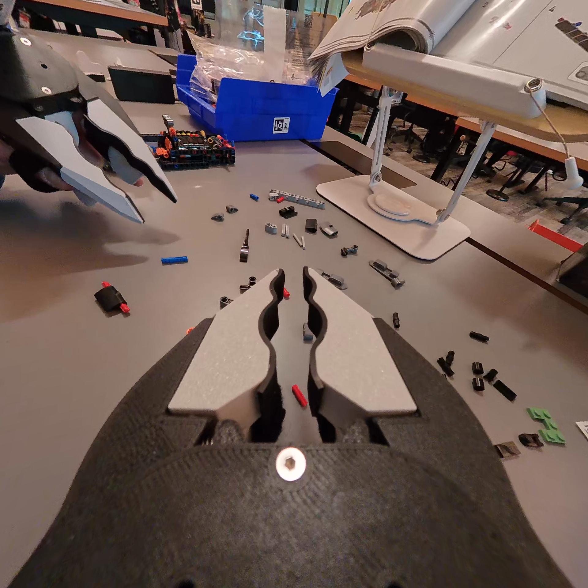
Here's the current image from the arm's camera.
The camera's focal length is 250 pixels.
Prompt: Is the point at (153, 380) less than 5 cm away from where the picture was taken? Return a boolean.
Response: False

Prompt: Is the point at (384, 107) less than 70 cm away from where the picture was taken? Return a boolean.
Response: True

Prompt: Is the point at (259, 13) less than 70 cm away from where the picture was taken? Return a boolean.
Response: True

Prompt: Is the point at (158, 62) less than 200 cm away from where the picture was taken? Return a boolean.
Response: True

Prompt: Is the point at (123, 95) less than 30 cm away from where the picture was taken? Return a boolean.
Response: False

Prompt: Is the point at (551, 177) less than 600 cm away from where the picture was taken? Return a boolean.
Response: True

Prompt: Is the point at (438, 302) nearer than 15 cm to the camera or not? Return a boolean.
Response: False

Prompt: How far from the point at (123, 95) is the point at (384, 107) in cm?
Response: It's about 61.2 cm.

